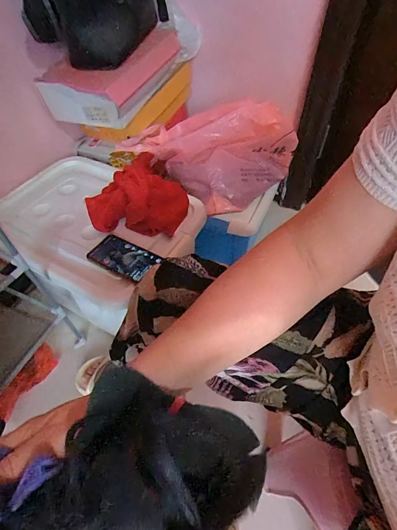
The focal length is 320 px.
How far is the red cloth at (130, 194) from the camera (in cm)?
70.8
